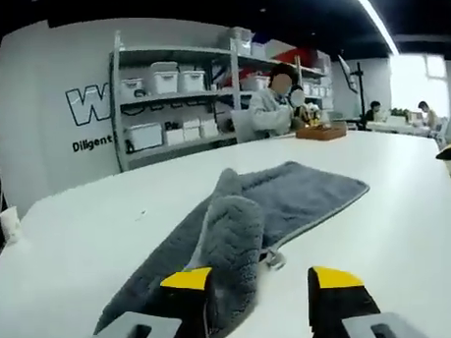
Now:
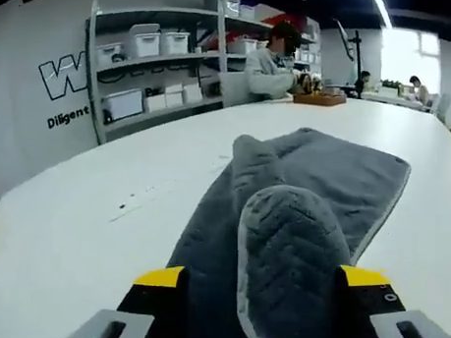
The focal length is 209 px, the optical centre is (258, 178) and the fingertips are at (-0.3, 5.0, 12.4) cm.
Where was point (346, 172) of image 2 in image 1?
[303, 192]
